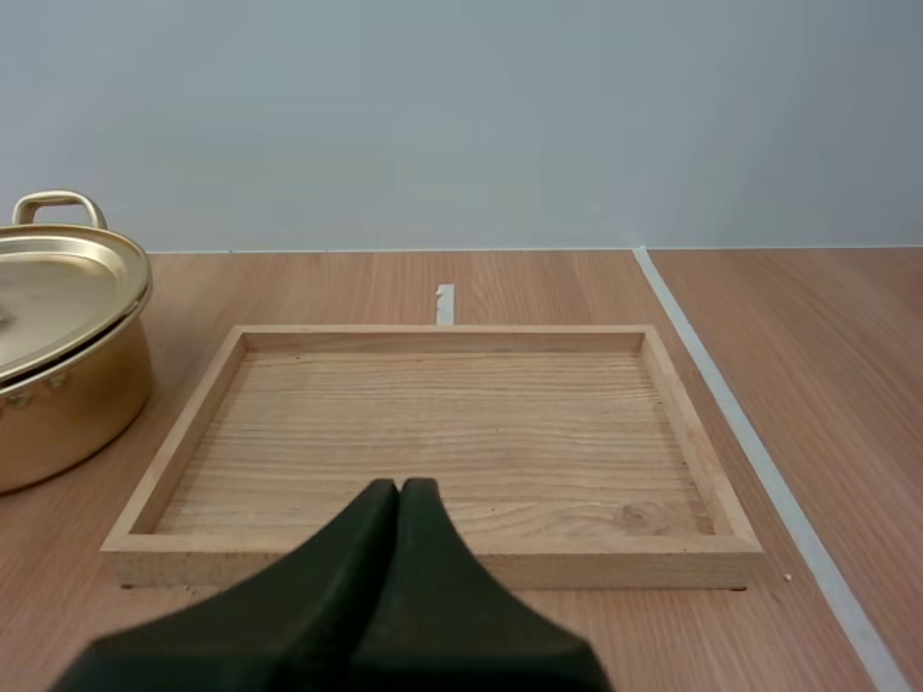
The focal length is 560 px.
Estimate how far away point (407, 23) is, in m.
0.369
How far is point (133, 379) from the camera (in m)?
0.293
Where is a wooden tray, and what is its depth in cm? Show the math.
Pixel: (566, 447)
Opposite edges: (156, 457), (716, 457)
Apparent size = 716 - 156 = 560 px
Real size: about 25.8 cm
Distance from the camera = focal length * real size / apparent size = 560 * 25.8 / 560 = 25.8 cm
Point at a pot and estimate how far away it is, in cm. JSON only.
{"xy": [75, 281], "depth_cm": 29.0}
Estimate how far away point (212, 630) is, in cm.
5.4
